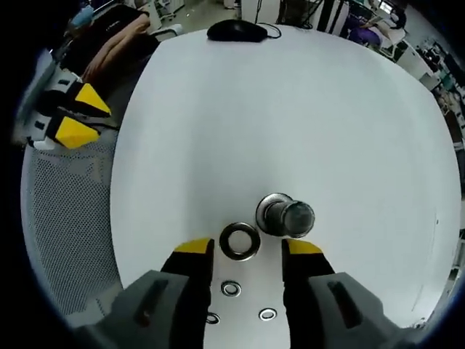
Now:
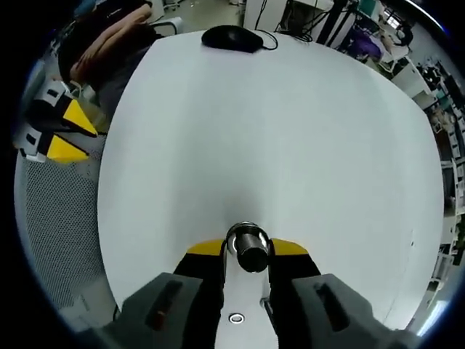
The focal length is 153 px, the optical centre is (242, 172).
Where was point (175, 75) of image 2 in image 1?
[185, 67]
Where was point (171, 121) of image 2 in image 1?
[186, 107]
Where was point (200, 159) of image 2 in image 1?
[218, 138]
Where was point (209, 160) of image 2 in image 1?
[228, 138]
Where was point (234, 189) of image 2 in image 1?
[256, 165]
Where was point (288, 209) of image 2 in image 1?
[315, 182]
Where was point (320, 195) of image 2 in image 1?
[345, 167]
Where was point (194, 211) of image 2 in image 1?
[214, 192]
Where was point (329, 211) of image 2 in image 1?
[356, 185]
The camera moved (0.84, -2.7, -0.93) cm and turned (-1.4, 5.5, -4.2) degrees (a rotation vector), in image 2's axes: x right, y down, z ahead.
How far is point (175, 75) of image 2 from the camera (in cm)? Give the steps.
Same point in image 1: (185, 67)
Lens distortion: too large to triangulate
Depth by eye ≈ 18.4 cm
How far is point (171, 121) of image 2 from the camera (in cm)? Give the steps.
Same point in image 1: (186, 107)
Lens distortion: too large to triangulate
Depth by eye ≈ 16.7 cm
